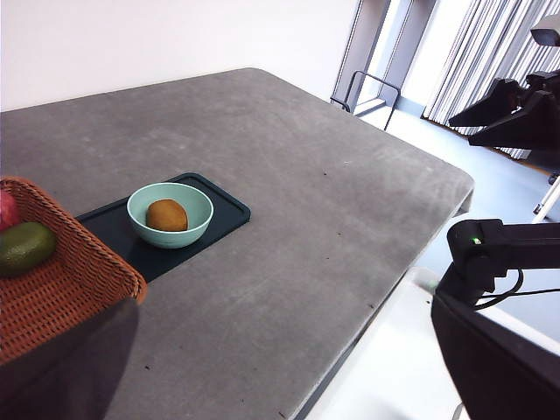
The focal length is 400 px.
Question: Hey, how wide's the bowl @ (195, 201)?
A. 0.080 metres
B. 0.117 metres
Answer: B

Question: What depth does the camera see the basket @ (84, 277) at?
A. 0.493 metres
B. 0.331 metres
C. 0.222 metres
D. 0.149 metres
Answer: A

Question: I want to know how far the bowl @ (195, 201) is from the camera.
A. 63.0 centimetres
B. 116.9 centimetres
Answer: A

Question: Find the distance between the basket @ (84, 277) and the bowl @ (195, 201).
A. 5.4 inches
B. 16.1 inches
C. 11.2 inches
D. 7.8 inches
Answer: D

